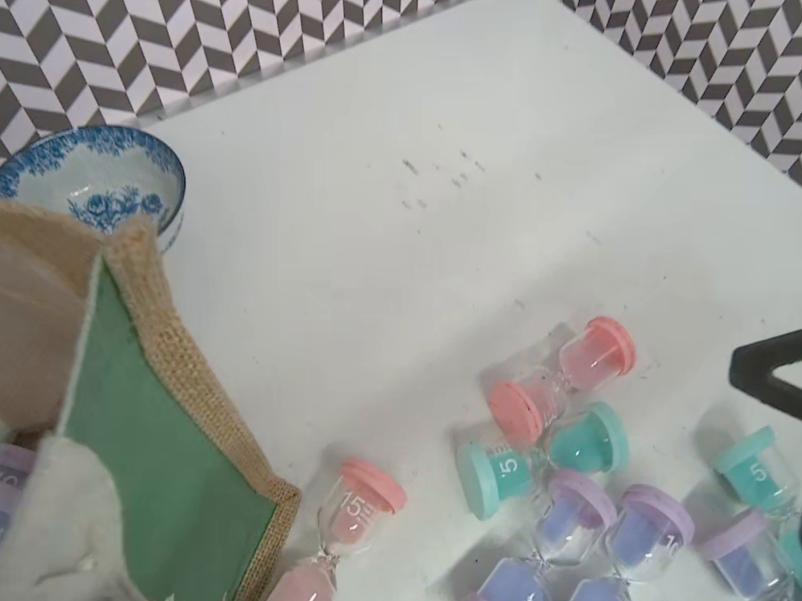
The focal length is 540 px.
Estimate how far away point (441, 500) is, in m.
0.341
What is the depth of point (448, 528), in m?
0.333
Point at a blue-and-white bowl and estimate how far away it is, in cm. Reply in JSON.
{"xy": [101, 176], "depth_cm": 42.0}
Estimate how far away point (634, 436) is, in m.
0.377
